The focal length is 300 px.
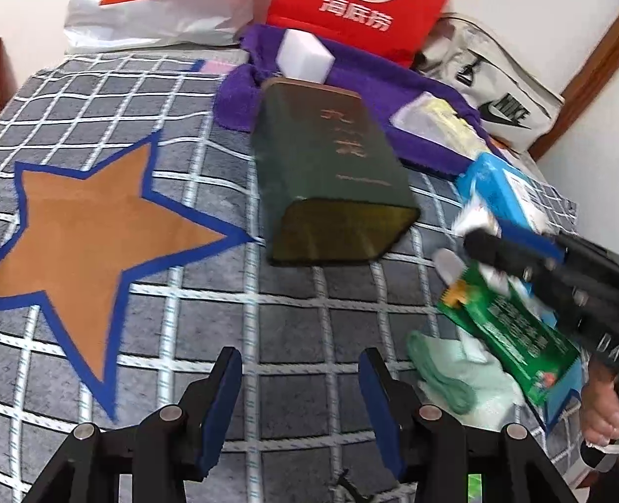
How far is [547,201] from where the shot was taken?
43.4cm

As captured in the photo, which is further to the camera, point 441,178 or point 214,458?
point 441,178

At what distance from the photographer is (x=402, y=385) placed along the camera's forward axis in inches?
3.38

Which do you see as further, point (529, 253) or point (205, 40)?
point (205, 40)

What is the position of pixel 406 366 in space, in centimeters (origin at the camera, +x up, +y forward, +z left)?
(-7.0, 17.1, -6.1)

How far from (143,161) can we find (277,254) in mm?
119

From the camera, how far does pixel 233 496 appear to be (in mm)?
104

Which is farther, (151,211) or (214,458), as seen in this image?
(151,211)

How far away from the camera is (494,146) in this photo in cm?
34.7

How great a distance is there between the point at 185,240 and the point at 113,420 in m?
0.106

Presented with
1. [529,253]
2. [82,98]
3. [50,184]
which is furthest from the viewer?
[82,98]

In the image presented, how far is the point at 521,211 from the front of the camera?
0.222 m

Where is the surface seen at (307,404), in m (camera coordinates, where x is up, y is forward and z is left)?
(-0.077, 0.140, 0.001)

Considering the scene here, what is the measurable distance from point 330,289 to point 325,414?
73 mm

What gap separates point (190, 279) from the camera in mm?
155

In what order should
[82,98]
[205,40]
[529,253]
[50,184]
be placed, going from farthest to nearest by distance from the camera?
[205,40]
[82,98]
[50,184]
[529,253]

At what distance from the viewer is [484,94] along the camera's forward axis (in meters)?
0.397

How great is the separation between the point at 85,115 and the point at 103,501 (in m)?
0.281

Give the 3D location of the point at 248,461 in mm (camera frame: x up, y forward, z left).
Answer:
(-98, 116, 28)

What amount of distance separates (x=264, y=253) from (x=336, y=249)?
0.042 m

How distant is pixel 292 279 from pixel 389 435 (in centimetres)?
11.7

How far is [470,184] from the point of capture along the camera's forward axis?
0.277 metres

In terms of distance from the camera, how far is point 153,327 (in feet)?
0.443
